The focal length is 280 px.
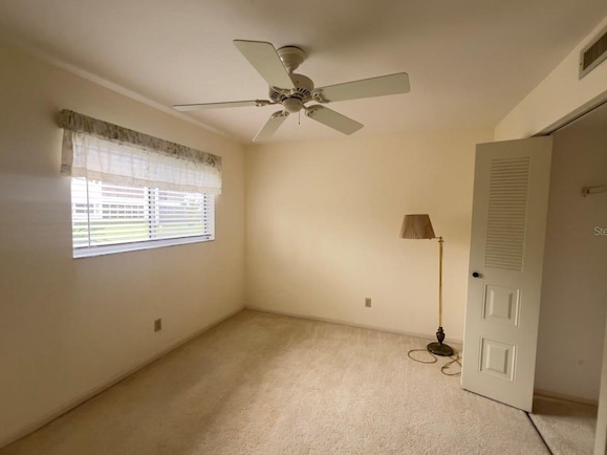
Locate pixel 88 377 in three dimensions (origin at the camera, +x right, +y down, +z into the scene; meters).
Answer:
(-1.61, 1.13, 2.11)

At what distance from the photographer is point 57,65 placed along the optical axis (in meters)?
1.87

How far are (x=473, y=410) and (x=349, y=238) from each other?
2014 mm

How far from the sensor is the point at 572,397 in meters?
2.10

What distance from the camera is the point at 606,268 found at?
198cm

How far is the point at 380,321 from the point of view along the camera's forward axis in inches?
133

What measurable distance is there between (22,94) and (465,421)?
356 cm

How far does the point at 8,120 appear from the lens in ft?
5.49

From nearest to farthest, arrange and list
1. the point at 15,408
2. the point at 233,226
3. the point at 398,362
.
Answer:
the point at 15,408 < the point at 398,362 < the point at 233,226

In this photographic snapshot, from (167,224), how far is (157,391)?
4.96ft

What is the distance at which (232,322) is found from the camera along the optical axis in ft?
11.8

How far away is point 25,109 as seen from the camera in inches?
68.8

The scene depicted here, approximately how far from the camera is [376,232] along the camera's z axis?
3.34 metres

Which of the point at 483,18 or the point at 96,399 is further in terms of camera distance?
the point at 96,399

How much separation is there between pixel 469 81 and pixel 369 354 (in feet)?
8.26

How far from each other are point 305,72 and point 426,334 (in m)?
2.99

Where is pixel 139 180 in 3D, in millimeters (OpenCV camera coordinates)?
(-1404, -400, 2424)

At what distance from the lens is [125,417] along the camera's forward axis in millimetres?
1909

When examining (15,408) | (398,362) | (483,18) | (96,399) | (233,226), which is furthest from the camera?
(233,226)

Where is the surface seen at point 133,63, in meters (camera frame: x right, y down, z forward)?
(-1.10, -1.06, 1.83)

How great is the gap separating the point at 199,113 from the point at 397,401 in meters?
3.08

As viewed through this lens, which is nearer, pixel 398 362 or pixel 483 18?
pixel 483 18
